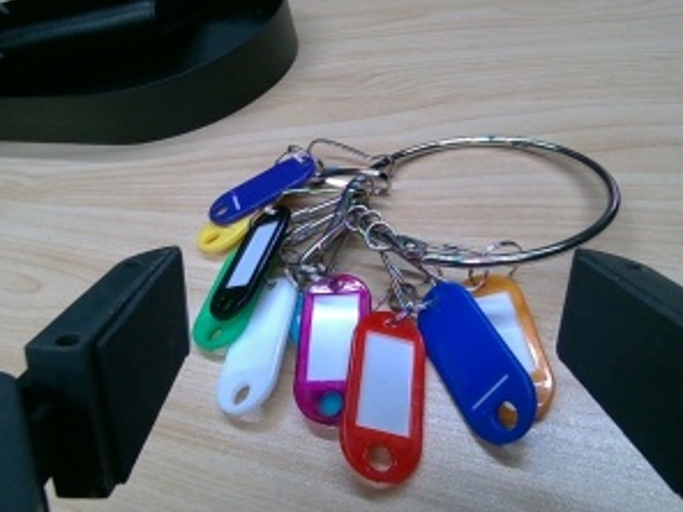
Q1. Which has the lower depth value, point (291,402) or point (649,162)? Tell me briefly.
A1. Between point (291,402) and point (649,162), the one closer to the camera is point (291,402).

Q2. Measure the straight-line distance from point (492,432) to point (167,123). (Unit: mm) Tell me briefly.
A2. Going straight from point (492,432) to point (167,123) covers 212 mm.

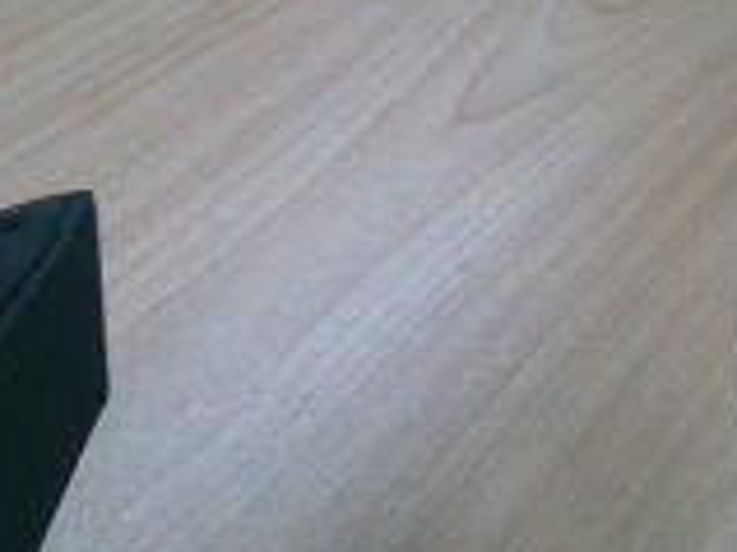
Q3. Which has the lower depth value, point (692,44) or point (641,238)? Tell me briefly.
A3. Between point (692,44) and point (641,238), the one closer to the camera is point (641,238).

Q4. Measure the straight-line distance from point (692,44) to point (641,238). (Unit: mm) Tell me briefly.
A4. Going straight from point (692,44) to point (641,238) covers 55 mm.

